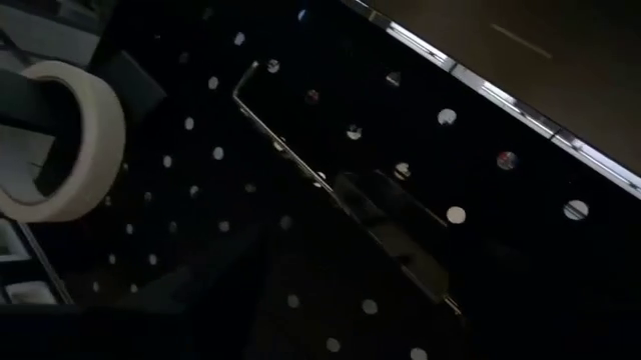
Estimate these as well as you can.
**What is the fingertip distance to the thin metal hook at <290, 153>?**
8.8 cm

